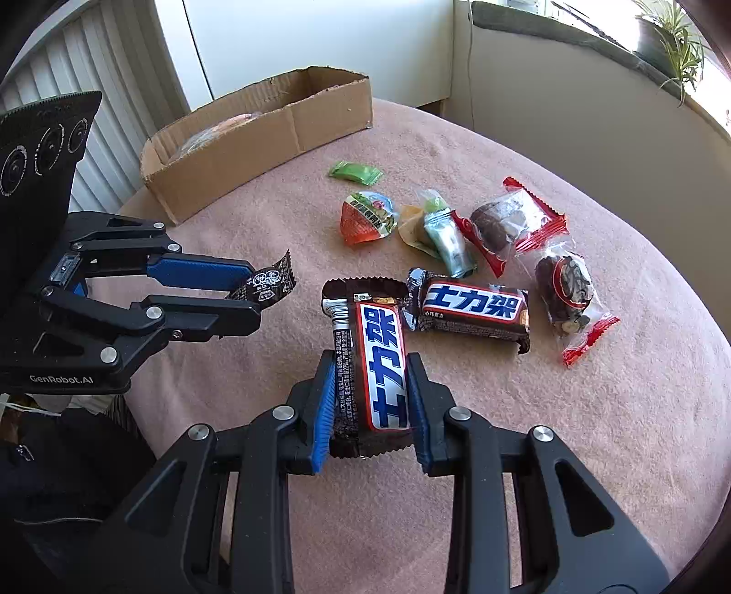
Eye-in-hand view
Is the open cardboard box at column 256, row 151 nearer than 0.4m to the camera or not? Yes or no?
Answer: yes
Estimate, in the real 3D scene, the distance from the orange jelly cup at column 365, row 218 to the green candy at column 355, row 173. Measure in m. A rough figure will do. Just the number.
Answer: 0.07
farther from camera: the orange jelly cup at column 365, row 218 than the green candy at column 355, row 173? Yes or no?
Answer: no
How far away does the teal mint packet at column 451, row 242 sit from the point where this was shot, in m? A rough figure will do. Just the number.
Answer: 0.17
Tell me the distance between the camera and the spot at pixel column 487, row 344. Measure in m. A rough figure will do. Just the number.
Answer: 0.15
